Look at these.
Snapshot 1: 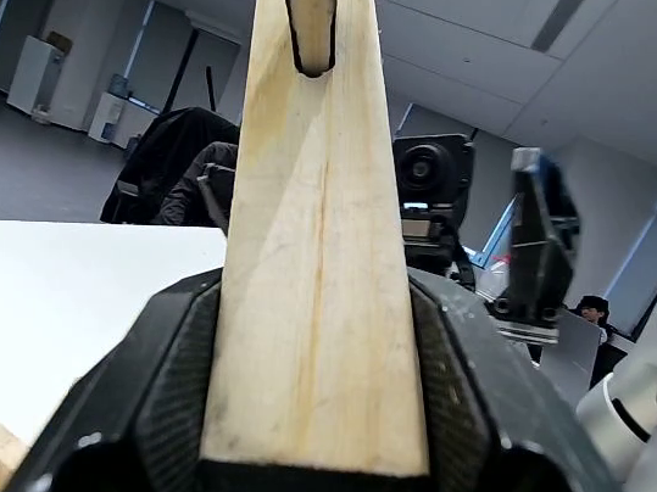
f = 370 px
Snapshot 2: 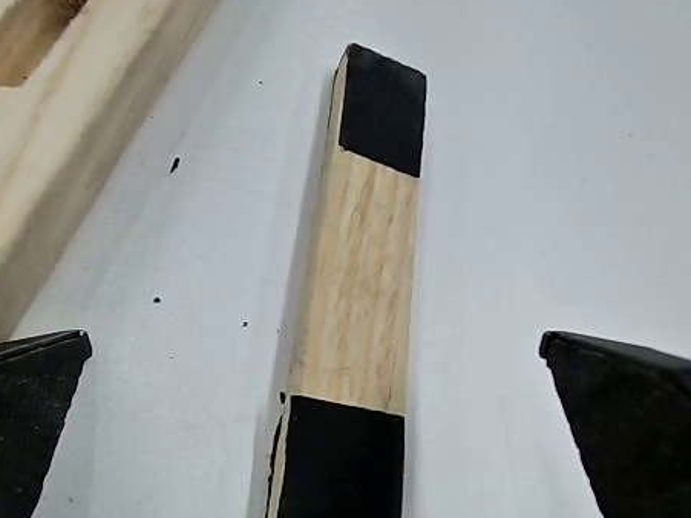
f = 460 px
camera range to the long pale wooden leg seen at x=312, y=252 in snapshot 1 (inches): 3.3
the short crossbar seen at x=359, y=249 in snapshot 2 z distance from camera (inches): 4.9
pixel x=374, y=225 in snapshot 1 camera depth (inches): 3.4
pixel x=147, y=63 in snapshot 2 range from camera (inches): 4.8
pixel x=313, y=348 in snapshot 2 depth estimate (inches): 4.3
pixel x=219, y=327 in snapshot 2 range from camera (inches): 4.5
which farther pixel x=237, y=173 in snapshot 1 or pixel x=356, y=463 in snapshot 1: pixel x=237, y=173 in snapshot 1
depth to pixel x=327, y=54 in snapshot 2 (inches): 6.3
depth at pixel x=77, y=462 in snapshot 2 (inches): 3.6
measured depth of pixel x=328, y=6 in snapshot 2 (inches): 6.6
